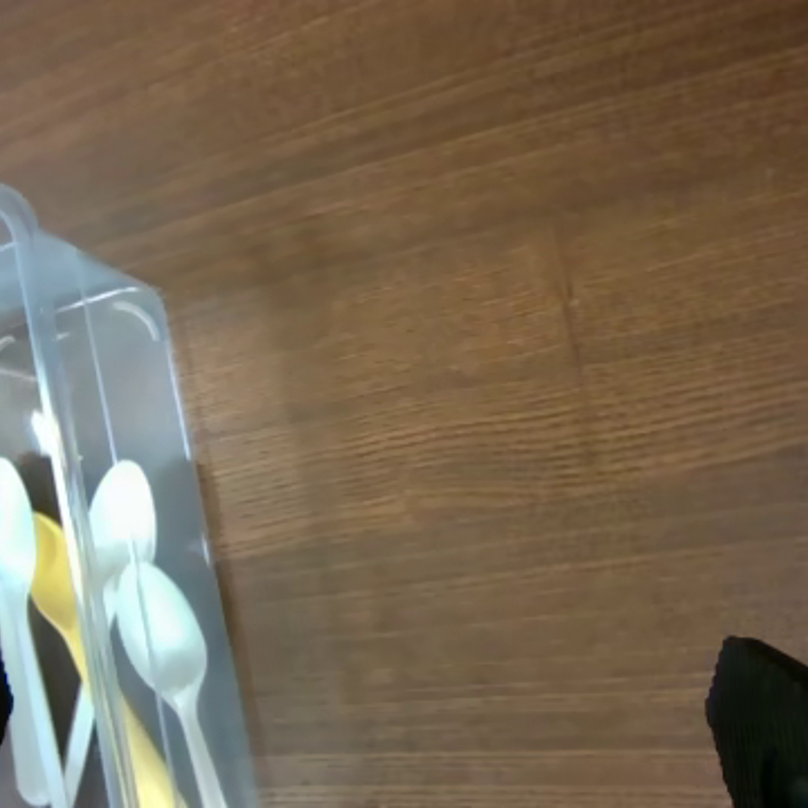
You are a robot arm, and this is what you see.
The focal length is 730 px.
### As seen in the picture, which way should the gripper move horizontally to close the gap between itself and the yellow spoon located at (52, 593)?
left

### Which direction, right or left, takes the gripper closer to the white spoon located at (162, 636)?
left

